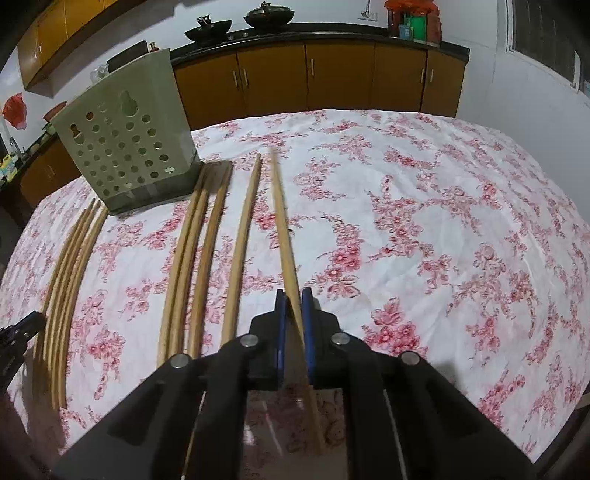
Can you estimate how far the spot at (394,294) is from the spot at (253,84)? Give it in centimetres. Use a full sentence. The spot at (394,294) lies at a distance from the spot at (253,84) of about 136.5 centimetres.
Guess how far the spot at (253,84) is from the lens. Give it in centimetres. Use a full sentence. The estimated depth of the spot at (253,84) from the camera is 107.4 centimetres.
The spot at (273,228) and the spot at (335,117): how much farther off is the second one? Give it in centimetres. Use a full sentence. Seen from the camera, the spot at (335,117) lies further off than the spot at (273,228) by about 13.0 centimetres.
Next, the distance between the spot at (118,164) and the spot at (422,129). Give it in centimetres. Use a full sentence. The distance separating the spot at (118,164) and the spot at (422,129) is roughly 40.4 centimetres.
What's the depth to the spot at (422,129)? Give it in centimetres. Use a full sentence. The camera sees the spot at (422,129) at a depth of 28.1 centimetres.
How much deeper does the spot at (118,164) sit in the image than the spot at (394,294)? Give it in centimetres. Use a full sentence. The spot at (118,164) is more remote from the camera than the spot at (394,294) by 3.6 centimetres.
How much is the distance from the spot at (391,148) to the spot at (273,228)? Give it in centimetres. Use a full sentence. The direct distance between the spot at (391,148) and the spot at (273,228) works out to 18.2 centimetres.
